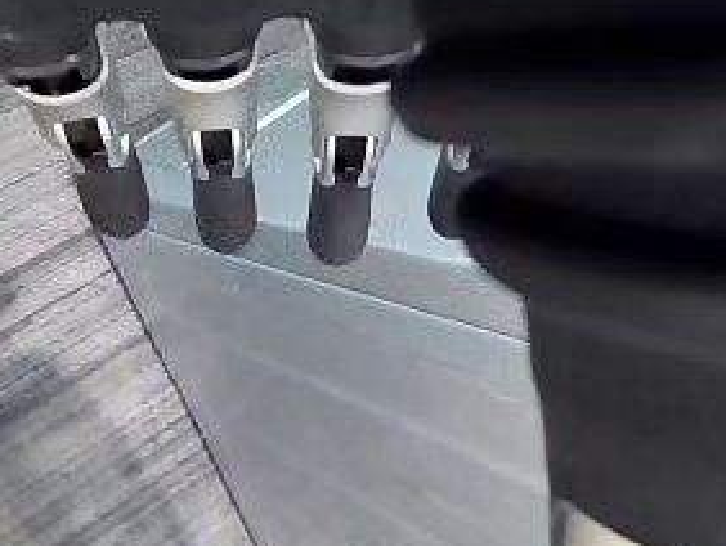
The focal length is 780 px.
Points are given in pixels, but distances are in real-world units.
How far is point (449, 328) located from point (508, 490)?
0.073 meters

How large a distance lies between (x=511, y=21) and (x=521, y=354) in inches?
7.75

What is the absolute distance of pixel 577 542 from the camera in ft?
0.255

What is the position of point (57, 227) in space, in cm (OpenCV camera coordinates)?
(-23.6, -3.5, 58.9)

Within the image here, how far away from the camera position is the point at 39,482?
0.608 metres

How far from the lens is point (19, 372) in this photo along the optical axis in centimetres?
58.6

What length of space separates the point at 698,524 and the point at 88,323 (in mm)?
606

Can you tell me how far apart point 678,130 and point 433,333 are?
0.230 meters

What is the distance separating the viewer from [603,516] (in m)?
0.072

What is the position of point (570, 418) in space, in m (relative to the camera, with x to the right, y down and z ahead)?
(0.018, 0.013, 0.070)

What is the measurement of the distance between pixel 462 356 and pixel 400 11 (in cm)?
20.6

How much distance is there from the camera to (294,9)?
75mm

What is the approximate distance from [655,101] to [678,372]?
0.019m

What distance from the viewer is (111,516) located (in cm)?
65.7

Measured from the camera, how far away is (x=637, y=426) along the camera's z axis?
6.4 cm

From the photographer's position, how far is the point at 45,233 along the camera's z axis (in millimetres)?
584

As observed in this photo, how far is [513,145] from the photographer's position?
60 mm

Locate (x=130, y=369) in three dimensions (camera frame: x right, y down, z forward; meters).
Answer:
(-0.199, 0.083, 0.647)
